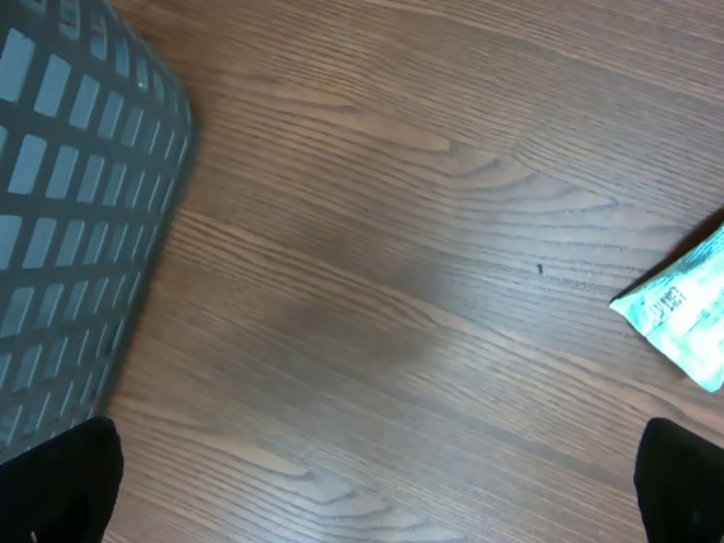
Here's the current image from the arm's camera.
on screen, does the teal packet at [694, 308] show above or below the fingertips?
Above
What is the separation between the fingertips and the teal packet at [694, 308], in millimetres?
333 millimetres
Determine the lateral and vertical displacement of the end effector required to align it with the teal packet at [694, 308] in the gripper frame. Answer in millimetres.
226 millimetres right and 99 millimetres down
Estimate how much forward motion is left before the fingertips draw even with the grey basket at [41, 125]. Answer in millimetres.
153 millimetres
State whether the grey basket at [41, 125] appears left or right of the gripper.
Left
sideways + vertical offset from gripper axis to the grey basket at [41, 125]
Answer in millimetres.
147 millimetres left and 36 millimetres up
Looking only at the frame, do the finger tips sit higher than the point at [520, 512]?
Yes
